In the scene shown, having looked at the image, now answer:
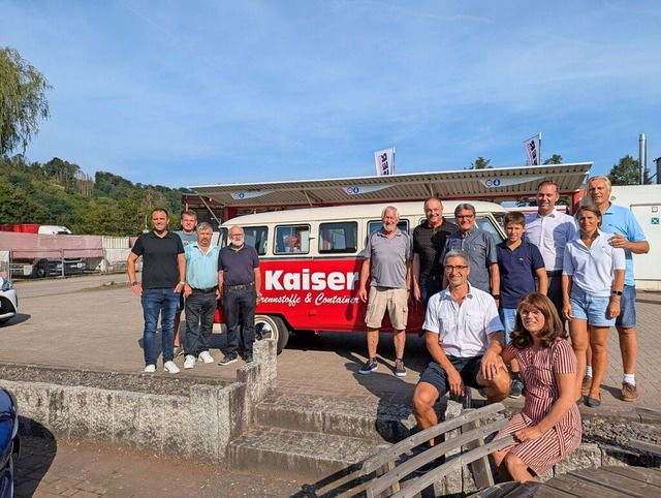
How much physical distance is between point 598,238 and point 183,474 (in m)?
4.24

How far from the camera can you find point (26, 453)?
448 cm

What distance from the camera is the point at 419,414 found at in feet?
11.9

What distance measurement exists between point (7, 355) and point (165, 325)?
11.5 ft

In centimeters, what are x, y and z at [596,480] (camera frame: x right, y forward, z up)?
(130, 232, -114)

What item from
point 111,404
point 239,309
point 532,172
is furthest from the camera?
point 532,172

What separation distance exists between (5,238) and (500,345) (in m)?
27.1

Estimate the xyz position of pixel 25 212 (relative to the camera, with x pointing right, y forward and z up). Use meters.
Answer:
(-36.50, 56.66, 4.38)

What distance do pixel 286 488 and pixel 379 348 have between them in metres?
3.96

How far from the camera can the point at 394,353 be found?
717 cm

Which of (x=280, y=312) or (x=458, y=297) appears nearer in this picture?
(x=458, y=297)

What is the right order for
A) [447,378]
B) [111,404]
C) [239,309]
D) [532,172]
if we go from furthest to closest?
[532,172] > [239,309] > [111,404] > [447,378]

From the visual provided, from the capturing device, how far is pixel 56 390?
4.74 meters

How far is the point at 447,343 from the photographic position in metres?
3.99

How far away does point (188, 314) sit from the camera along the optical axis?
652cm

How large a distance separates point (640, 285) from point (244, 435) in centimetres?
1412

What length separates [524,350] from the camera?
133 inches

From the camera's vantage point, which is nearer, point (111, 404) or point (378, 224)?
point (111, 404)

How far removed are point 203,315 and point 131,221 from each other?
2131 inches

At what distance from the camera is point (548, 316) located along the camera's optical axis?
3188 millimetres

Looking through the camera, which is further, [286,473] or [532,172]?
[532,172]

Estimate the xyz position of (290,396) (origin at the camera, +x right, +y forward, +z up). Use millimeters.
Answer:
(-410, 4887, -1518)

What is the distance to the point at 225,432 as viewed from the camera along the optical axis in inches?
164
